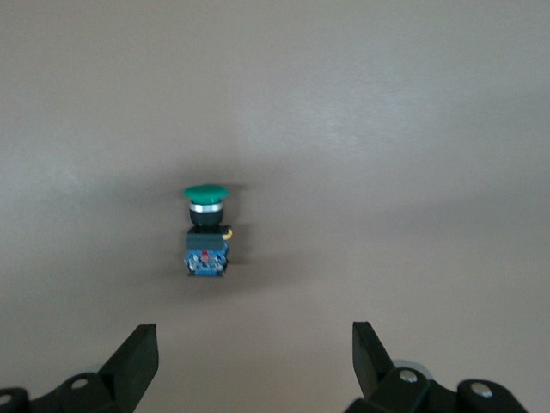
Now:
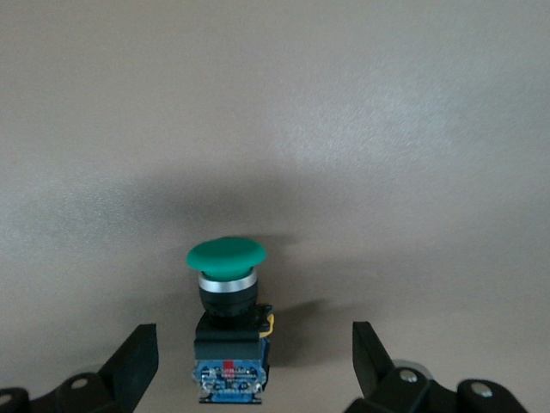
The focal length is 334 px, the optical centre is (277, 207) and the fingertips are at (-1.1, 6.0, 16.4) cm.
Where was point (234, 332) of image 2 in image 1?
[209, 235]
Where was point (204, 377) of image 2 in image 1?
[191, 260]
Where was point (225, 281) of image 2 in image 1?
[204, 205]
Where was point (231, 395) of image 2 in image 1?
[206, 271]
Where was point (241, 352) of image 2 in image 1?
[212, 246]
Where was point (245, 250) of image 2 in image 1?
[216, 189]
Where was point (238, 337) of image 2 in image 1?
[211, 238]
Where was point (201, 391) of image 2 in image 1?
[188, 269]
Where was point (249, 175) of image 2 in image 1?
[220, 149]
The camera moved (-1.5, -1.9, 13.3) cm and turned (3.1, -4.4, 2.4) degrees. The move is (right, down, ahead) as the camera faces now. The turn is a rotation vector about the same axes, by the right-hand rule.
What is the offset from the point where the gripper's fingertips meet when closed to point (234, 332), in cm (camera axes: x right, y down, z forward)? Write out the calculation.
Match in image 1: (209, 235)
Lens distortion: small
Corrected for the turn = (209, 235) rotated by (-3.1, 4.4, -2.4) degrees = (237, 255)
Shift in y = 255 − 332 = -77 px
Pixels from centre = 255 − 207 = 48 px
Depth = (focal length × move down − pixels from centre × move ahead) ÷ shift = (334 × (-1.9) − 48 × 13.3) ÷ (-77) = (-634.6 − 638.4) ÷ (-77) = -1273 ÷ (-77) = 16.5 cm
Right of the camera = (x − centre x) × depth ÷ focal length = (234 − 277) × 16.5 ÷ 334 = -2.1 cm
Down from the camera = (y − centre y) × depth ÷ focal length = (332 − 207) × 16.5 ÷ 334 = 6.2 cm
Offset = (right, down, depth) − fingertips = (-2.1, 6.2, 16.5) − (-1.1, 6.0, 16.4) = (-1.0, 0.2, 0.1) cm
Between the fingers? yes
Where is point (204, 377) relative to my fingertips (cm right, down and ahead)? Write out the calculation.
Match in image 1: (191, 260)
Lens distortion: small
Corrected for the turn = (191, 260) rotated by (-3.1, 4.4, -2.4) degrees = (220, 281)
Shift in y = 281 − 377 = -96 px
Pixels from centre = 281 − 207 = 74 px
Depth = (focal length × move down − pixels from centre × move ahead) ÷ shift = (334 × (-1.9) − 74 × 13.3) ÷ (-96) = (-634.6 − 984.2) ÷ (-96) = -1618.8 ÷ (-96) = 16.9 cm
Right of the camera = (x − centre x) × depth ÷ focal length = (204 − 277) × 16.9 ÷ 334 = -3.7 cm
Down from the camera = (y − centre y) × depth ÷ focal length = (377 − 207) × 16.9 ÷ 334 = 8.6 cm
Offset = (right, down, depth) − fingertips = (-3.7, 8.6, 16.9) − (-1.1, 6.0, 16.4) = (-2.6, 2.6, 0.5) cm
Between the fingers? no
